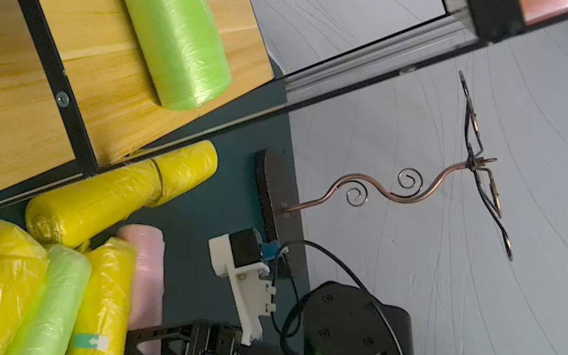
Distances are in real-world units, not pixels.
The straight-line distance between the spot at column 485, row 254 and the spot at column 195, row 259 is 533 mm.
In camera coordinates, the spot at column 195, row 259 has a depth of 563 mm.
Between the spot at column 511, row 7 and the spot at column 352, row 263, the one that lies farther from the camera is the spot at column 352, row 263.
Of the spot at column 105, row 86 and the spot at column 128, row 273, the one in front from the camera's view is the spot at column 105, row 86.
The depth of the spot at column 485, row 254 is 862 mm.
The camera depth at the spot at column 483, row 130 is 928 mm.
